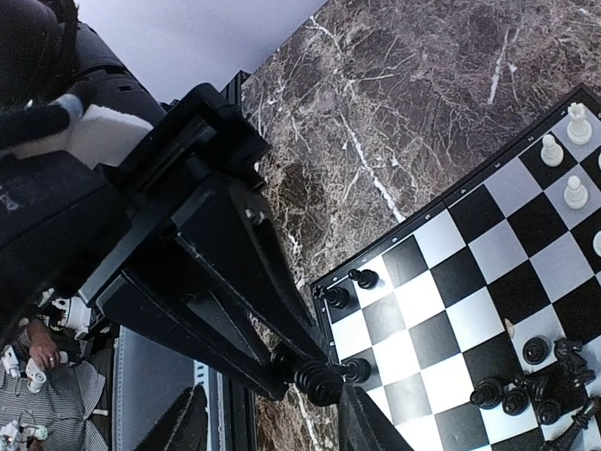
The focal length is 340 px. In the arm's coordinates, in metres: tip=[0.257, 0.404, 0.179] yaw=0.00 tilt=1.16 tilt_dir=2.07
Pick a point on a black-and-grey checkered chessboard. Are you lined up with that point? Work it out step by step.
Black-and-grey checkered chessboard: pixel (497, 251)
Going straight down, the gripper lands at: (312, 402)
Offset right in the picture ≈ 0.048 m
Offset up in the picture ≈ 0.077 m
Picture right, in the arm's axes = (cos(yaw), sin(yaw)) = (cos(0.00), sin(0.00)) = (1.000, 0.000)
Picture up, in the arm's axes = (-sin(yaw), cos(yaw)) = (0.000, 1.000)
Move = offset right × picture right + offset up × picture up = 0.048 × (1.000, 0.000) + 0.077 × (0.000, 1.000) = (0.048, 0.077) m
New position = tip + move = (0.257, 0.404) + (0.048, 0.077) = (0.305, 0.481) m
Length of the move = √(0.048² + 0.077²) = 0.091 m
Lined up (within 0.02 m)? 0.091 ≥ 0.02, so no
